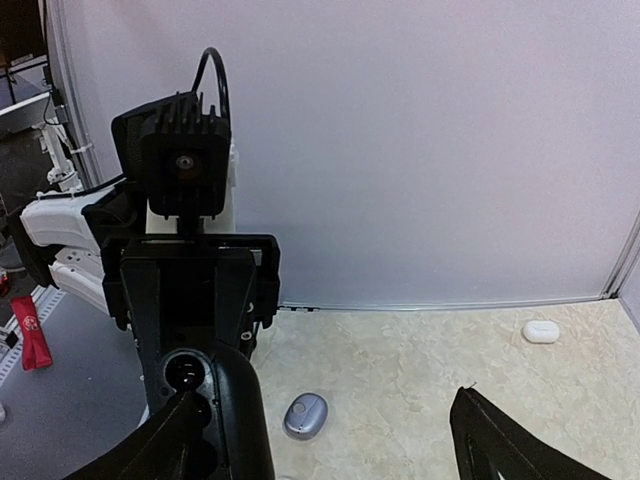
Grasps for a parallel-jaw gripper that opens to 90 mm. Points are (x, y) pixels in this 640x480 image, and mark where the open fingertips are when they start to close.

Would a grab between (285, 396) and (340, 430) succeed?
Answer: Yes

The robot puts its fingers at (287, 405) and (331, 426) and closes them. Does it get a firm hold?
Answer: Yes

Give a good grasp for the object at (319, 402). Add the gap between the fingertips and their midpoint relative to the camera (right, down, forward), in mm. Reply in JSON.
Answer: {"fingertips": [[285, 407], [329, 431]], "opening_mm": 68, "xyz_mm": [-18, 229, 390]}

